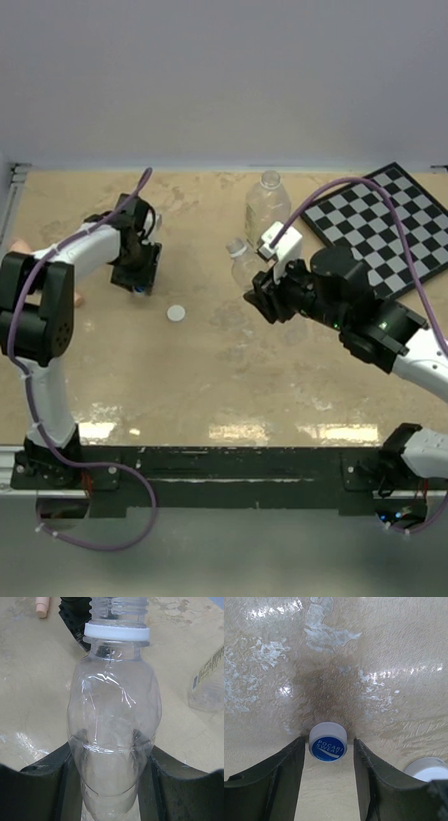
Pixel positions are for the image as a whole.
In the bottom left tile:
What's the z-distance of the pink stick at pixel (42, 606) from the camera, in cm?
The pink stick at pixel (42, 606) sits about 45 cm away.
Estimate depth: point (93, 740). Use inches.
The camera is 3 in from point (93, 740).
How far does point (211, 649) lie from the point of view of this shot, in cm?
Close to 46 cm.
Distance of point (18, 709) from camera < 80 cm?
yes
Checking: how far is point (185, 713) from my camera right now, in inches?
Somewhere near 16 in.
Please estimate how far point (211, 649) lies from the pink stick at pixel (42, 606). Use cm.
roughly 43 cm
